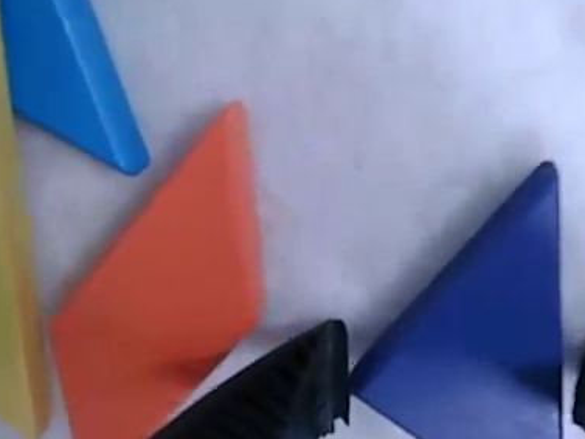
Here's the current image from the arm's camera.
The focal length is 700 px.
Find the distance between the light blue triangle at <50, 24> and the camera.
0.098 meters
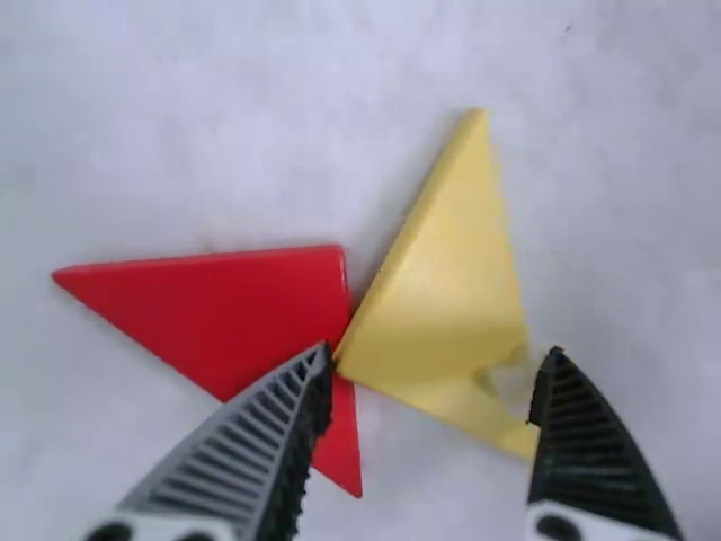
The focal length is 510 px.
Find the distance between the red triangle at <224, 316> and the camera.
0.122 meters
